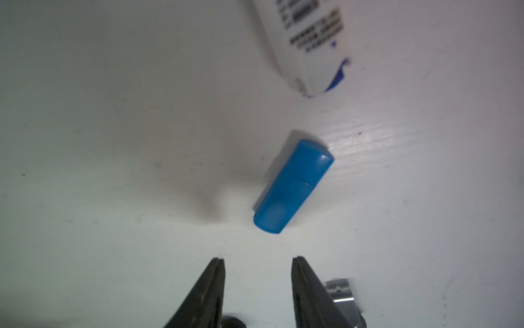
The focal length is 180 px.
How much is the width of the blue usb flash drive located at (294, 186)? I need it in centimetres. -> 1.8 cm, roughly.
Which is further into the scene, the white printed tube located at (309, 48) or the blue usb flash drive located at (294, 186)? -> The blue usb flash drive sits farther back.
